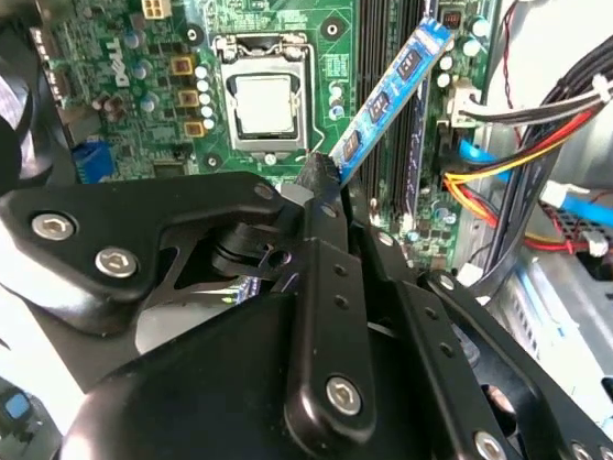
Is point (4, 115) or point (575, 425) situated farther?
point (4, 115)

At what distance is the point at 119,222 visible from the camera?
0.269ft

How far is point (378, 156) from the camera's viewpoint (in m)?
0.254

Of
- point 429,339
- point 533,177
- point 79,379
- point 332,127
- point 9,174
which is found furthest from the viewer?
point 332,127

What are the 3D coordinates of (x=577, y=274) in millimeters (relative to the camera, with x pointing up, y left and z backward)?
(-21, -127, -207)

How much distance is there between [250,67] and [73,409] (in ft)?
0.658

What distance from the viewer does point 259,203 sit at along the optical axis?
11.2cm

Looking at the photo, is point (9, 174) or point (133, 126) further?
point (133, 126)

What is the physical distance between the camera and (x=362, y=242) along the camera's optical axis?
0.128 meters

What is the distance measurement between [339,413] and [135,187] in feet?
0.203

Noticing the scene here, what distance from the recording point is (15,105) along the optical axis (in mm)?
191

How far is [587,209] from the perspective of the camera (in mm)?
226

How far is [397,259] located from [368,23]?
0.144 m

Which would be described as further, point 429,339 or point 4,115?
point 4,115

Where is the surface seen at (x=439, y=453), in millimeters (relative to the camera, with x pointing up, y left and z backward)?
(-36, -21, -71)

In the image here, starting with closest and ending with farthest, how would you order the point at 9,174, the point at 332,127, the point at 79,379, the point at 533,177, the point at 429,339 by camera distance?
the point at 79,379 < the point at 429,339 < the point at 9,174 < the point at 533,177 < the point at 332,127

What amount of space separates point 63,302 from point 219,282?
0.046 metres

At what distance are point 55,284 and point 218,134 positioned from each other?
0.666 ft

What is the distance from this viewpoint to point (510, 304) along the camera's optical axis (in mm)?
247

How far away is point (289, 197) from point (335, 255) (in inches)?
1.50

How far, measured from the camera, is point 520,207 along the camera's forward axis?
0.687ft

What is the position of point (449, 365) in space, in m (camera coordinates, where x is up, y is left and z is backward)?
(-0.026, -0.027, -0.084)

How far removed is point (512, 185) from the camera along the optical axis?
8.41 inches
